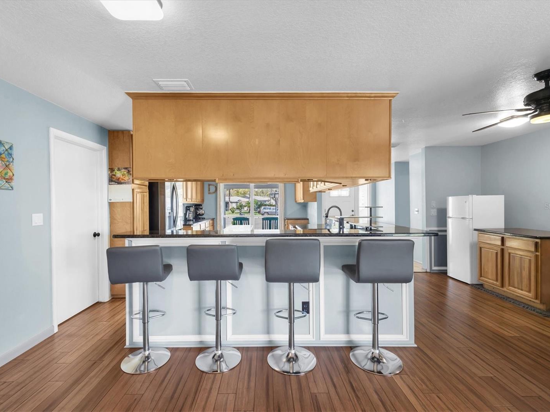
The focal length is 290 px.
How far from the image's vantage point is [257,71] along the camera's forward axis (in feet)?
7.63

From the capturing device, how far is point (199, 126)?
2.79 m

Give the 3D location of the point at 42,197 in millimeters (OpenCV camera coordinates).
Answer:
(-2324, -85, 2833)

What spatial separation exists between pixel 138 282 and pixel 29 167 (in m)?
1.53

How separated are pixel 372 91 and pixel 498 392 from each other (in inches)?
102

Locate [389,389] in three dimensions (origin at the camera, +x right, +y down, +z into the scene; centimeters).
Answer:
(82, 132, 209)

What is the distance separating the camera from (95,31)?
1746 millimetres

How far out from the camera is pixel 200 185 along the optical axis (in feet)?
23.7

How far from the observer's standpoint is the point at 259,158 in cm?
282

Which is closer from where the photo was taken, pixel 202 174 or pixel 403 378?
pixel 403 378

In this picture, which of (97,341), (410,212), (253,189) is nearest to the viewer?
(97,341)

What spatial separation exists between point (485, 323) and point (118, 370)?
3.70m

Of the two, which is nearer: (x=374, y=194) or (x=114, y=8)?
(x=114, y=8)

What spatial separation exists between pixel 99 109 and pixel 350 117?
2699mm

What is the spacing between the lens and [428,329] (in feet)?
10.1

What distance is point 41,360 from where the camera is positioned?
245 centimetres

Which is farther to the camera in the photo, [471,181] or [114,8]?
[471,181]

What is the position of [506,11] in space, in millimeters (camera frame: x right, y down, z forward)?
(1291, -1092, 1639)

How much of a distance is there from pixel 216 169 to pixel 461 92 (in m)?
2.49

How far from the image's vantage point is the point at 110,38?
1.82m

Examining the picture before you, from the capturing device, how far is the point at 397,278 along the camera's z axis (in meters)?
2.26

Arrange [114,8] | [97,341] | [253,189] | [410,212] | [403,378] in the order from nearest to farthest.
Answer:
[114,8], [403,378], [97,341], [410,212], [253,189]

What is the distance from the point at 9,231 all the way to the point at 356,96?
3.34 metres
